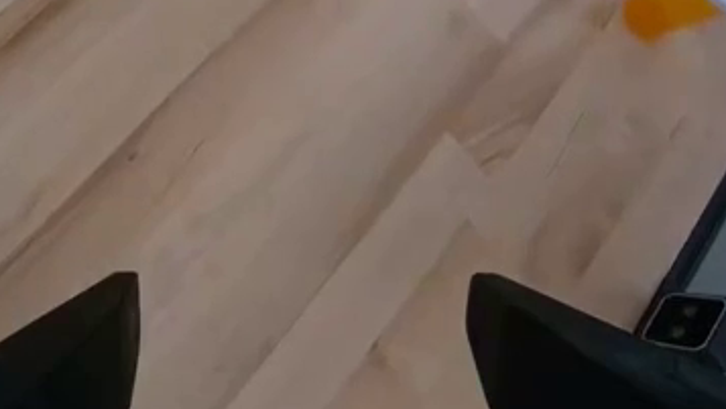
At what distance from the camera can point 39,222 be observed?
31.5cm

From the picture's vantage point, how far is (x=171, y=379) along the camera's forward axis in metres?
0.34

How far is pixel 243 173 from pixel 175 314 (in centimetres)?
8.7

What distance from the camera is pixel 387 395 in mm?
398

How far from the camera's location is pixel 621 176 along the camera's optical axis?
19.80 inches

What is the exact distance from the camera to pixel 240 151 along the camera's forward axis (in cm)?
37.1

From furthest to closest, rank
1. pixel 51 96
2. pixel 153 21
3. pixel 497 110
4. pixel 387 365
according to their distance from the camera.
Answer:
pixel 497 110 > pixel 387 365 > pixel 153 21 > pixel 51 96

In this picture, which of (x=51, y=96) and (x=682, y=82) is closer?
(x=51, y=96)

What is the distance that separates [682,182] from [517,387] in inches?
19.10

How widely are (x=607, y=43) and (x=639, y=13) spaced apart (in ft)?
0.11

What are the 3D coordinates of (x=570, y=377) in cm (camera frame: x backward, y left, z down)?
(-8.3, -2.4, 2.0)

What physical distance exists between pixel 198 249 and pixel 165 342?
2.08 inches

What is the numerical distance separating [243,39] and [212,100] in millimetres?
42

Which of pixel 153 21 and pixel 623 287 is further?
pixel 623 287

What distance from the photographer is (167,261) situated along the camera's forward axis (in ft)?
1.13

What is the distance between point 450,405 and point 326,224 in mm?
136

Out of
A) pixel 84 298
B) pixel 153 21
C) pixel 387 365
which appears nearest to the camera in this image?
pixel 84 298

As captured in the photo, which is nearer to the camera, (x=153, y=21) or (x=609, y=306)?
(x=153, y=21)

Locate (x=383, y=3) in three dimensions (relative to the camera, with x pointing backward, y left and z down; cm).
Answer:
(-42.6, -1.2, -12.9)

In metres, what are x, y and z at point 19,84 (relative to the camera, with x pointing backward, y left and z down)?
(-0.317, 0.178, -0.062)

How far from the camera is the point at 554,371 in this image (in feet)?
0.28

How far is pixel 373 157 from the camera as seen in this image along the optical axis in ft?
1.35

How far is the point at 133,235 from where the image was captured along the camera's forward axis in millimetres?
337
